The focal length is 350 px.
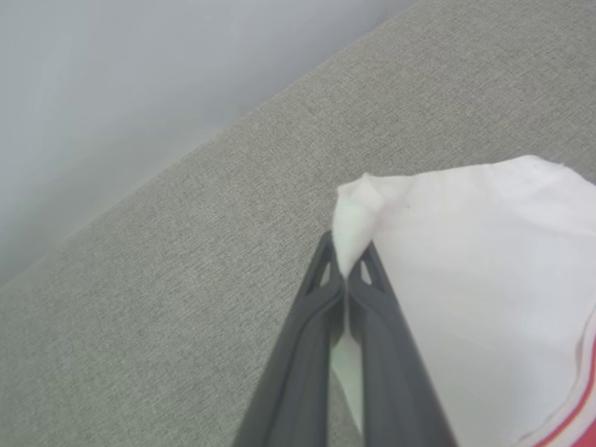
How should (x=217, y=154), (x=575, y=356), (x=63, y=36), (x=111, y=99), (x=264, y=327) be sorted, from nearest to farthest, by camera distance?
(x=575, y=356) → (x=264, y=327) → (x=217, y=154) → (x=63, y=36) → (x=111, y=99)

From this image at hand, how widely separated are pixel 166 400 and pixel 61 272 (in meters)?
0.122

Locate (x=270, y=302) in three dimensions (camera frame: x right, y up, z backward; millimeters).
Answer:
(-15, -44, -202)

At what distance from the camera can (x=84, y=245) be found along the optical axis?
0.264m

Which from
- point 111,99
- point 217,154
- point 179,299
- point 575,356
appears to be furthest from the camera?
point 111,99

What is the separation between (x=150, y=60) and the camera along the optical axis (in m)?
0.353

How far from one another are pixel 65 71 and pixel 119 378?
0.272 metres

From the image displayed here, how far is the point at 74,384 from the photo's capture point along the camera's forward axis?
0.724 feet

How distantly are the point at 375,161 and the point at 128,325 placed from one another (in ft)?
0.585

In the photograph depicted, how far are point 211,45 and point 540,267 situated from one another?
0.354 metres

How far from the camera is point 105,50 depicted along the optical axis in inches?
13.02

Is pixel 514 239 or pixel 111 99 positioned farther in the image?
pixel 111 99

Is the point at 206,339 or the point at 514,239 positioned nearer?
the point at 514,239

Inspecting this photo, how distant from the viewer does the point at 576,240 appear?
157mm

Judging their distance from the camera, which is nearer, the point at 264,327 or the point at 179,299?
the point at 264,327

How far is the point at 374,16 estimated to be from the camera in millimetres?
396

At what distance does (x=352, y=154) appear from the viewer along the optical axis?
22.5cm

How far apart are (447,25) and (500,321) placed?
22.1cm

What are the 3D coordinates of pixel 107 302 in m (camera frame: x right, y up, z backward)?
(-0.116, -0.048, -0.236)

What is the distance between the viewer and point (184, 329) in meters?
0.212

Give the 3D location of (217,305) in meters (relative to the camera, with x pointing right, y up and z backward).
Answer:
(-0.045, -0.047, -0.211)

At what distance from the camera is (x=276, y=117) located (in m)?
0.259

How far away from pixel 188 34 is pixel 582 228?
361 millimetres
